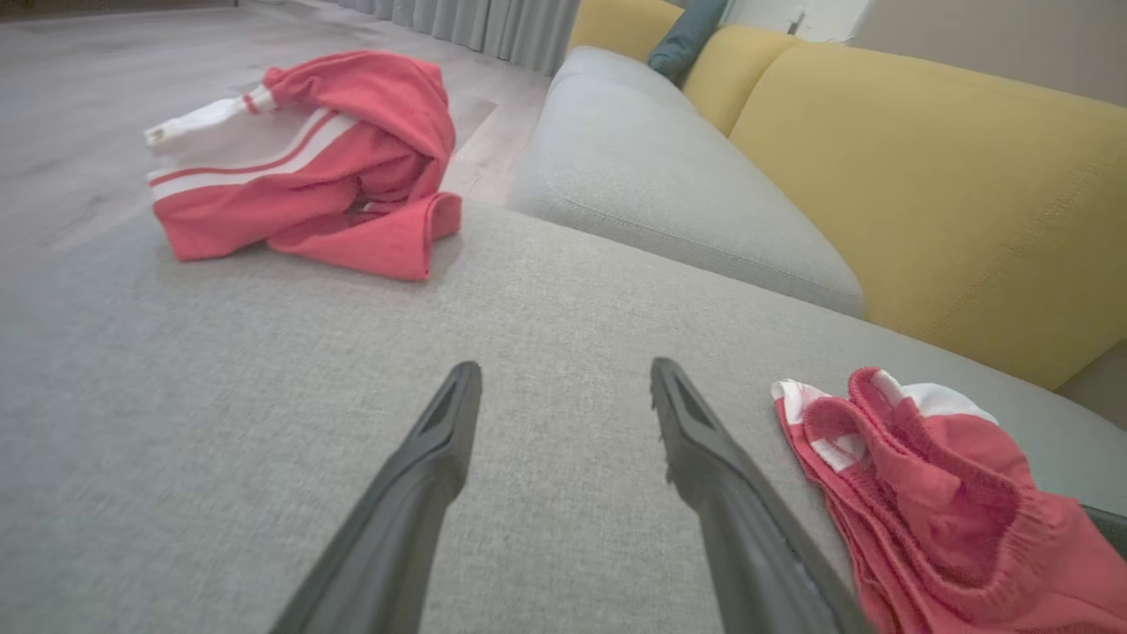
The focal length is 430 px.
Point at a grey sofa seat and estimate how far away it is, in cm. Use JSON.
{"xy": [221, 381], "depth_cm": 17.7}
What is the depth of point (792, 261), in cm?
62.0
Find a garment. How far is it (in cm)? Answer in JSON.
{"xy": [306, 161], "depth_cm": 23.7}
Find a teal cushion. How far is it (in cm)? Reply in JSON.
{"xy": [674, 54], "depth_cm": 203.4}
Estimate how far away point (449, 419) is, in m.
0.084
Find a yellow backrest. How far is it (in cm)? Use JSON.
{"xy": [948, 165], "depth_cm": 62.7}
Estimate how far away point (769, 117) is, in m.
1.224
